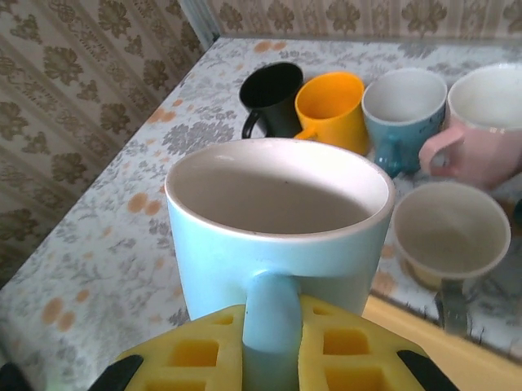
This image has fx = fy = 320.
Actual length of the light-blue ceramic mug at (403, 102), please. In m, please. Leave out the unit.
0.12
Determine whether the pink mug at (481, 142) or the black mug at (269, 91) is closer to the camera.
pink mug
Let me know the depth of the light-blue ceramic mug at (403, 102). In m, please. Leave out the unit.
0.36
